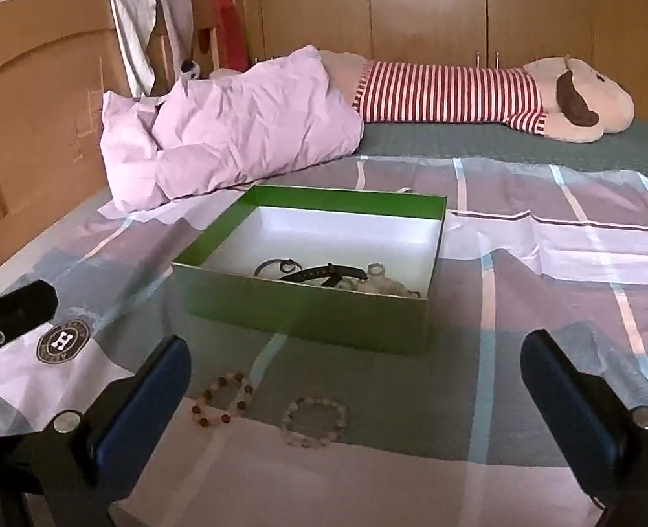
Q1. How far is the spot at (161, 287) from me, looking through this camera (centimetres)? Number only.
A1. 50.0

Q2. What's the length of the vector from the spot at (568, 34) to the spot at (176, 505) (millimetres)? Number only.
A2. 1474

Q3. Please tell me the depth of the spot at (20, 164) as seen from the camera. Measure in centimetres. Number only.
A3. 54.8

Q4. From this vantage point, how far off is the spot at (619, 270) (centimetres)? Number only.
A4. 41.6

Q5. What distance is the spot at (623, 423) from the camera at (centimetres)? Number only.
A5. 6.1

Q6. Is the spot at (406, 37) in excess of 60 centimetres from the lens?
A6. Yes.

